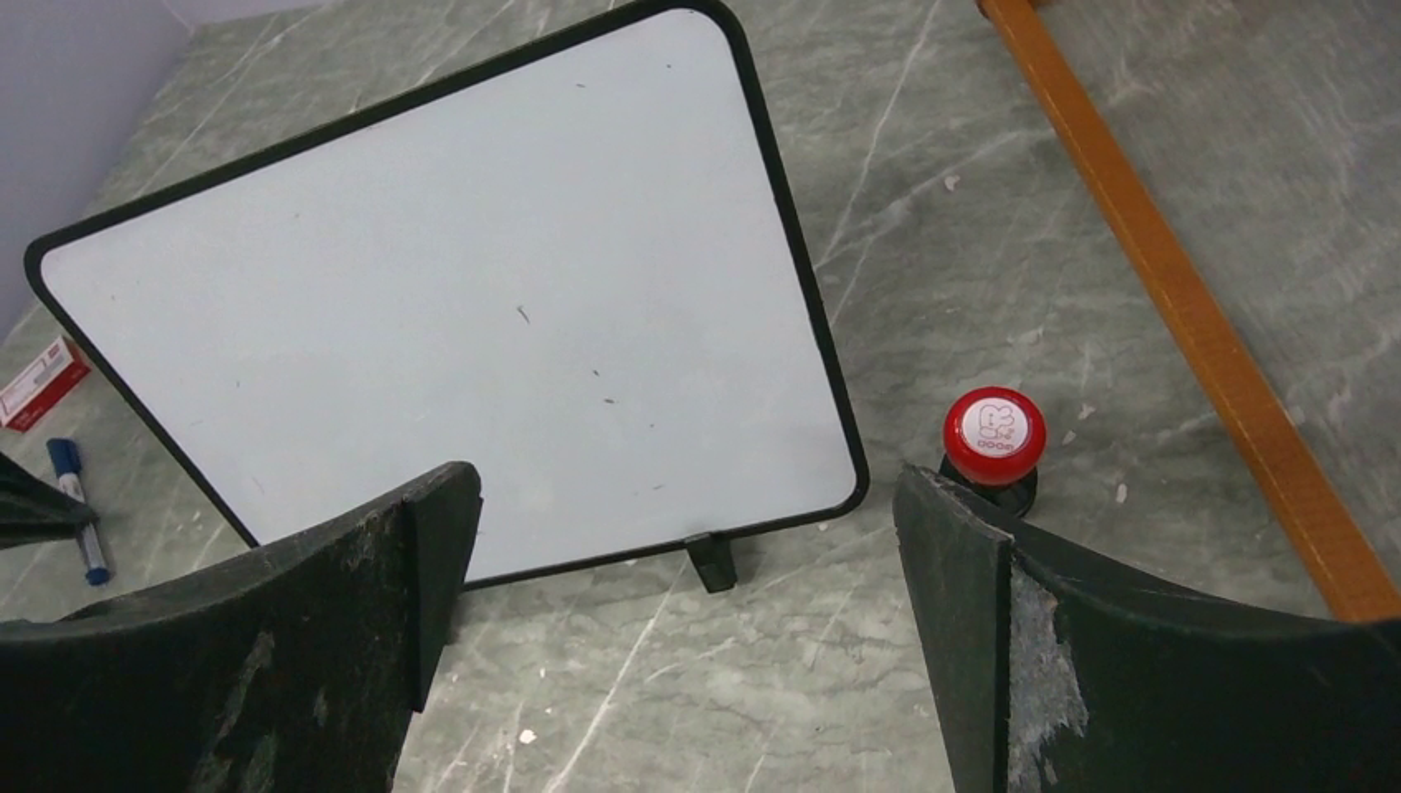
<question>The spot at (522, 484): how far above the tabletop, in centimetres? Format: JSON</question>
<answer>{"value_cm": 6.8}</answer>
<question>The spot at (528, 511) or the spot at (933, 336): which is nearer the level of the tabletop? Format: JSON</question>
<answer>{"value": "spot at (933, 336)"}</answer>
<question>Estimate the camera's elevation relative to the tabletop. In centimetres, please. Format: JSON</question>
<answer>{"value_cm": 33.3}</answer>
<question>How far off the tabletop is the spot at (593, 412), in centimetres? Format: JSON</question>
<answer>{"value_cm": 9.0}</answer>
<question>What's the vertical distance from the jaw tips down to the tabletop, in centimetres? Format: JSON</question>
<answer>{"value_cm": 19.8}</answer>
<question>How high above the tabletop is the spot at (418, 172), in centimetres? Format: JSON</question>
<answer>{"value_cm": 17.9}</answer>
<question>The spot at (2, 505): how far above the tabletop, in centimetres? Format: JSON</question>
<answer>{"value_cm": 6.3}</answer>
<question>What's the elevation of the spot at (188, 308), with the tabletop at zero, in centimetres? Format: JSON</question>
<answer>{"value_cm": 16.2}</answer>
